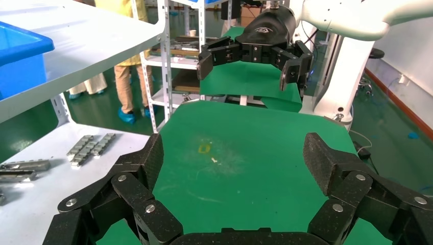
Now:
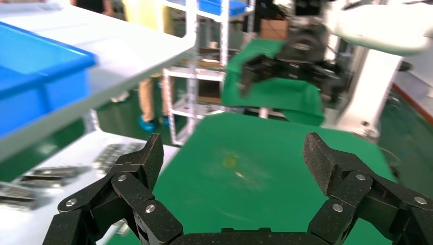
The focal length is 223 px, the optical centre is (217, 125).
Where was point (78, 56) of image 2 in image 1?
[32, 40]
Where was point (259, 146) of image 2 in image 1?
[235, 132]
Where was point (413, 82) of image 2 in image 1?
[385, 69]
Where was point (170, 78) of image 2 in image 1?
[147, 67]
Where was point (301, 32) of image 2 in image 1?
[263, 16]
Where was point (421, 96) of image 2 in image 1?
[392, 82]
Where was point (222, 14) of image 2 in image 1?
[198, 0]
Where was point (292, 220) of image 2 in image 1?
[264, 200]
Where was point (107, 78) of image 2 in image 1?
[71, 65]
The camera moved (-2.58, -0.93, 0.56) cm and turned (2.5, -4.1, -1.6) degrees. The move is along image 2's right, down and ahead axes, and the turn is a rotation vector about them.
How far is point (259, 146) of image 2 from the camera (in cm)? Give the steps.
Match in image 1: (235, 132)
Lens distortion: small
With the camera's turn undone = (235, 132) rotated by (-2.5, 4.1, 1.6) degrees = (251, 143)
Shift in x = 251 - 259 = -8 px, too small to triangulate
Depth ~ 69.6 cm
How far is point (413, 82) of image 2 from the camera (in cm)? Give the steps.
Match in image 1: (385, 69)
Lens distortion: small
With the camera's turn undone = (385, 69) rotated by (-2.5, 4.1, 1.6) degrees = (411, 81)
Shift in x = 411 - 413 = -2 px, too small to triangulate
Depth ~ 293.6 cm
